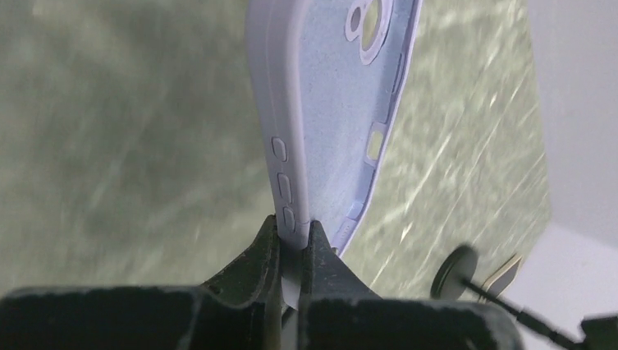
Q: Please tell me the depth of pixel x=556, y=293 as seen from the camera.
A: about 0.82 metres
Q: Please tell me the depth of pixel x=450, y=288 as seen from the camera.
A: about 0.54 metres
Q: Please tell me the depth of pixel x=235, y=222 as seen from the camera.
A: about 0.25 metres
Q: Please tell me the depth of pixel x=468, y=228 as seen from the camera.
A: about 0.54 metres
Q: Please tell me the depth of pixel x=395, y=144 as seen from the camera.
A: about 0.34 metres
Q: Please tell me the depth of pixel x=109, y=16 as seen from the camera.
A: about 0.16 metres
